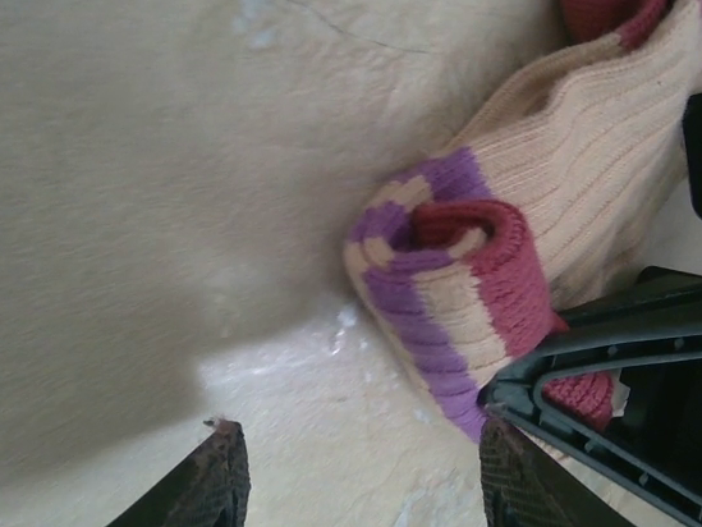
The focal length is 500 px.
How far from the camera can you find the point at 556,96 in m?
0.113

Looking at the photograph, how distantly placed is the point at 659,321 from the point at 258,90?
4.30 inches

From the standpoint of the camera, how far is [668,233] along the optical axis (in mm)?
186

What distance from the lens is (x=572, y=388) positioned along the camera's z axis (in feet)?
0.414

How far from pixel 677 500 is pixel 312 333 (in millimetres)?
105

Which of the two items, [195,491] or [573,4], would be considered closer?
[195,491]

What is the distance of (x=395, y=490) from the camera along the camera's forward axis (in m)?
0.146

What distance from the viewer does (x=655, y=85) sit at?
0.127 m

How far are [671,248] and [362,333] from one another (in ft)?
0.460

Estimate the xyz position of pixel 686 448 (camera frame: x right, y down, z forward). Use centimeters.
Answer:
(8.8, 4.8, 12.7)

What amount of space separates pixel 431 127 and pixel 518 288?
0.145ft

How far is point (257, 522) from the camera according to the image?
4.83 inches

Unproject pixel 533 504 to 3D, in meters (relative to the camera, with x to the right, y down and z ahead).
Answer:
(0.026, 0.034, 0.068)

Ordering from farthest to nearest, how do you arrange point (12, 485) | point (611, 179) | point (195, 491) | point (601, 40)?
1. point (611, 179)
2. point (601, 40)
3. point (12, 485)
4. point (195, 491)

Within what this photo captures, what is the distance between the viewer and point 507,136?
0.112m

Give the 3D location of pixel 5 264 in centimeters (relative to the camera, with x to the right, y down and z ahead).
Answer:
(-5.7, 0.0, 8.2)

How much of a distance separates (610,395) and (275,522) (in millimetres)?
93

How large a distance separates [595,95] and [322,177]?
69 millimetres

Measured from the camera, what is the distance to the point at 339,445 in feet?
0.426

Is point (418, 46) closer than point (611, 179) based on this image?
Yes

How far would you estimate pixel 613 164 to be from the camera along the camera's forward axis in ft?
0.448

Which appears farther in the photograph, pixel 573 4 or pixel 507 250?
pixel 573 4

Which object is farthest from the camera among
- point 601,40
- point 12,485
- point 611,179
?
point 611,179
